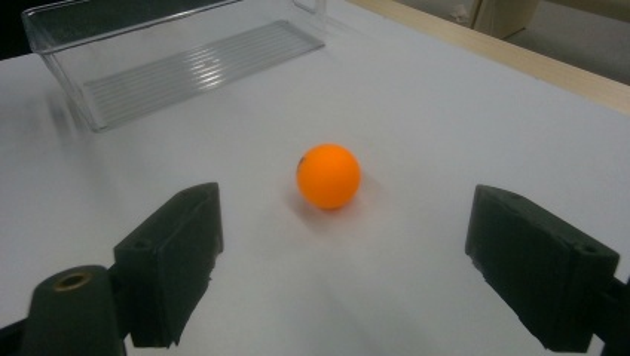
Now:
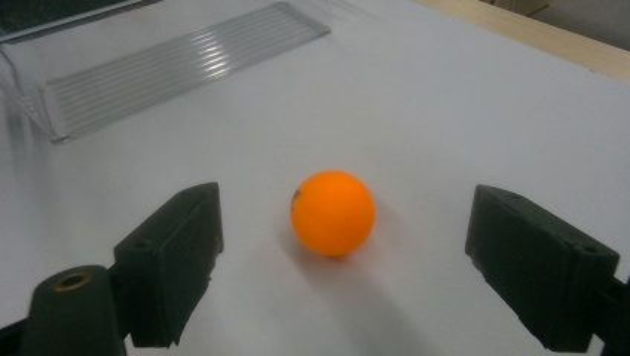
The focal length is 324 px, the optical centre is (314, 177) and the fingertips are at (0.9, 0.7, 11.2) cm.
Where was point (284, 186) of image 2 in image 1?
[289, 163]
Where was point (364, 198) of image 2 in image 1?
[354, 165]
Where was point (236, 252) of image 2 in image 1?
[251, 210]
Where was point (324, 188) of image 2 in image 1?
[324, 156]
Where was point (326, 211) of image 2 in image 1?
[324, 170]
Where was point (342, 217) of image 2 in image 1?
[336, 175]
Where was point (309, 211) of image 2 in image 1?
[311, 172]
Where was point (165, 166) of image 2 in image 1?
[189, 150]
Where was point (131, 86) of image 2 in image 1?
[156, 88]
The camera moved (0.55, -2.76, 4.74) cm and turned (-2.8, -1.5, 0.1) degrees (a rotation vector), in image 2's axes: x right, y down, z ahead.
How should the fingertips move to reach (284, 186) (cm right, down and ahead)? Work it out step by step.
Same point in image 1: (289, 163)
Lens distortion: small
Without the rotation = (289, 163) rotated by (2.8, 1.5, -0.1) degrees = (297, 147)
Parallax in y = 147 − 186 = -39 px
Pixels from centre = 147 − 177 = -30 px
Depth = (focal length × move down − pixels from centre × move ahead) / parallax = (324 × (-2.76) − (-30) × 4.74) / (-39) = (-894.24 − (-142.2)) / (-39) = -752.04 / (-39) = 19.3 cm
Right of the camera = (x − centre x) × depth / focal length = (284 − 314) × 19.3 / 324 = -1.8 cm
Down from the camera = (y − centre y) × depth / focal length = (186 − 177) × 19.3 / 324 = 0.5 cm
From the fingertips = (right, down, depth) − fingertips = (-1.8, 0.5, 19.3) − (0.9, 0.7, 11.2) = (-2.7, -0.2, 8.1) cm
If I closed now, would that point be between the fingertips? no
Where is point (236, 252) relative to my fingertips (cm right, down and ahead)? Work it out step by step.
Same point in image 1: (251, 210)
Lens distortion: small
Without the rotation = (251, 210) rotated by (2.8, 1.5, -0.1) degrees = (260, 194)
Parallax in y = 194 − 252 = -58 px
Pixels from centre = 194 − 177 = 17 px
Depth = (focal length × move down − pixels from centre × move ahead) / parallax = (324 × (-2.76) − 17 × 4.74) / (-58) = (-894.24 − 80.58) / (-58) = -974.82 / (-58) = 16.8 cm
Right of the camera = (x − centre x) × depth / focal length = (236 − 314) × 16.8 / 324 = -4.0 cm
Down from the camera = (y − centre y) × depth / focal length = (252 − 177) × 16.8 / 324 = 3.9 cm
From the fingertips = (right, down, depth) − fingertips = (-4.0, 3.9, 16.8) − (0.9, 0.7, 11.2) = (-4.9, 3.2, 5.6) cm
If I closed now, would that point be between the fingertips? no
